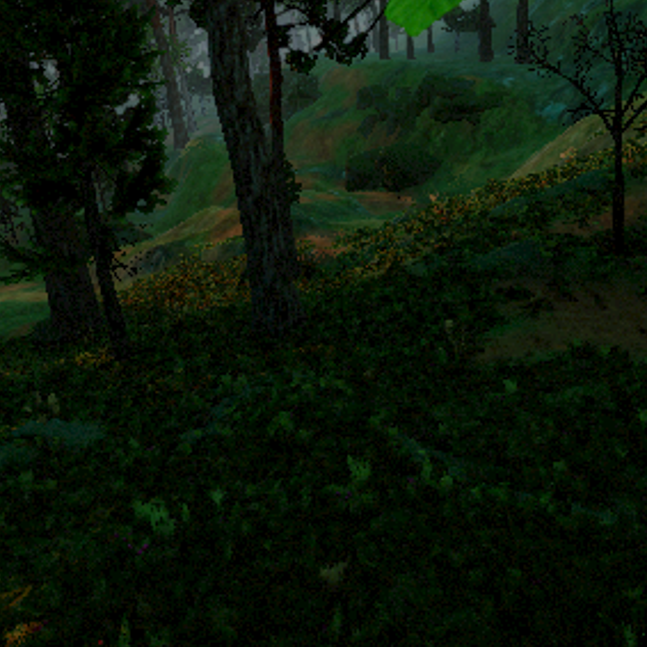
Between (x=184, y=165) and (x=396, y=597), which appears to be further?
(x=184, y=165)

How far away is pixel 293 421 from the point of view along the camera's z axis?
9943 millimetres

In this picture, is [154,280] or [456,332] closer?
[456,332]

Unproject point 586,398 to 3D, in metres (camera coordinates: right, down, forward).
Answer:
(3.92, 1.00, 11.40)

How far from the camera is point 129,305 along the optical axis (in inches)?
1376

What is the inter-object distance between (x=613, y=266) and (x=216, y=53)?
987cm

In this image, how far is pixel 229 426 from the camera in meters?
10.8

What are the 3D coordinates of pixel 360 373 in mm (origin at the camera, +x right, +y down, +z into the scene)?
(683, 799, 14110)

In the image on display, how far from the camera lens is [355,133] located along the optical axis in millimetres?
61349

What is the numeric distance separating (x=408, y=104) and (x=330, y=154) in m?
8.12

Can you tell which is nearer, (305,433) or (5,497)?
(305,433)

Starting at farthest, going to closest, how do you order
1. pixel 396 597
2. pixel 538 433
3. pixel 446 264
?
pixel 446 264, pixel 538 433, pixel 396 597

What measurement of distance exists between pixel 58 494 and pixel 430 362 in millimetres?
6902

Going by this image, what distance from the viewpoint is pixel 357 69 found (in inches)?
2582

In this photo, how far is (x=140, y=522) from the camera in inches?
336

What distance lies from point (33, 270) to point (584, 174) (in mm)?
15449

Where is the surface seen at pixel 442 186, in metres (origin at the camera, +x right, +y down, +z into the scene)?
(8.57, -10.10, 51.72)

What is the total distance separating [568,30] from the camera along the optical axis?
2431 inches

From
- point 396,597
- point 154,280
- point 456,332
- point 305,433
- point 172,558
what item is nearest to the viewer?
point 396,597

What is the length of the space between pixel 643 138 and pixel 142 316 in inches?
860

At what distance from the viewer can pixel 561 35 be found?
205ft

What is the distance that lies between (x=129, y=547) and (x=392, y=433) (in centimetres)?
336

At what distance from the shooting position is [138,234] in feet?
160
